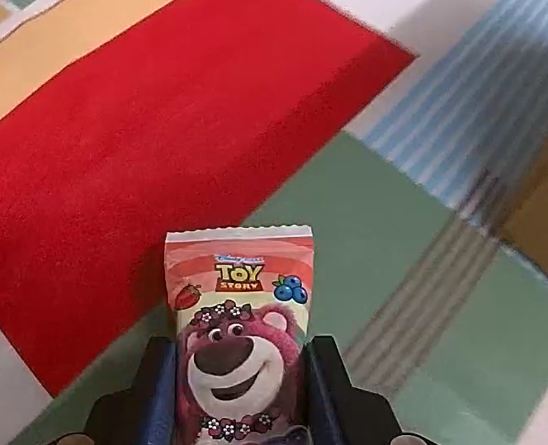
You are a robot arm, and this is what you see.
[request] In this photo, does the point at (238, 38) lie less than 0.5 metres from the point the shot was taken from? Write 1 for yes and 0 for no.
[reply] 1
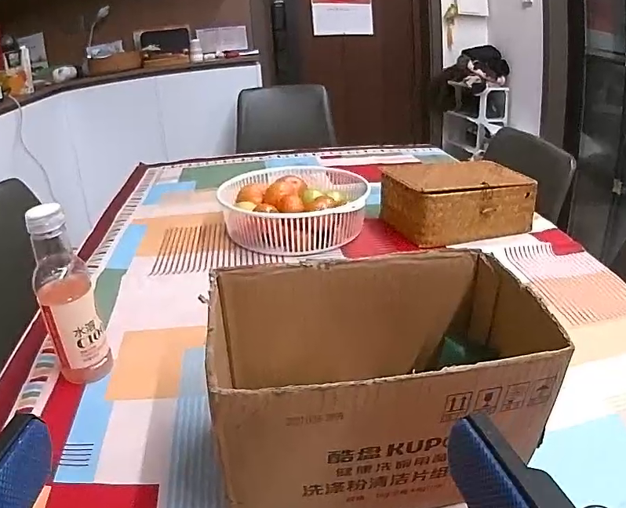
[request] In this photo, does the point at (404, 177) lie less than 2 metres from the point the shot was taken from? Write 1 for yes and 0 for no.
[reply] 1
